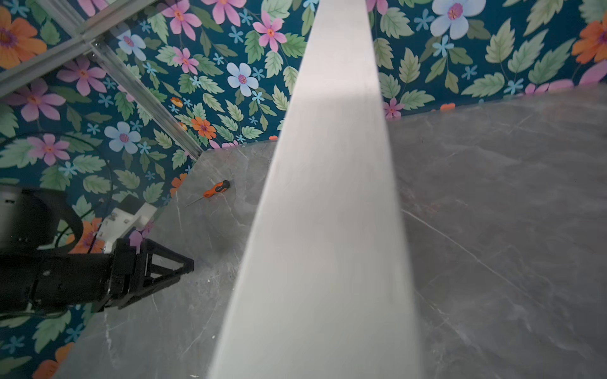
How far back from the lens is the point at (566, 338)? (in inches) 9.2 inches
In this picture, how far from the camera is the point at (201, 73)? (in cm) 59.0 centimetres
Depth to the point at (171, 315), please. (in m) 0.425 metres
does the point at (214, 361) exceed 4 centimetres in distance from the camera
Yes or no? yes
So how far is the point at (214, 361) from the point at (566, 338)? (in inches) 14.3 inches
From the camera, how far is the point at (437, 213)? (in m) 0.363 metres
